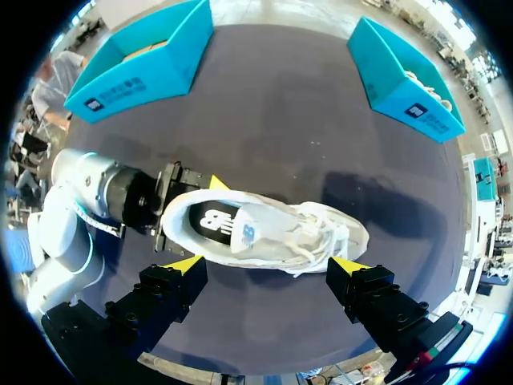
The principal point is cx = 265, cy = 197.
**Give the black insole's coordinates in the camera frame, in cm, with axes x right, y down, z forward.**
(-7.7, 2.9, 22.0)

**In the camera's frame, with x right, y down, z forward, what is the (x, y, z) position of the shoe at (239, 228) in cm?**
(-3.1, 3.4, 17.8)

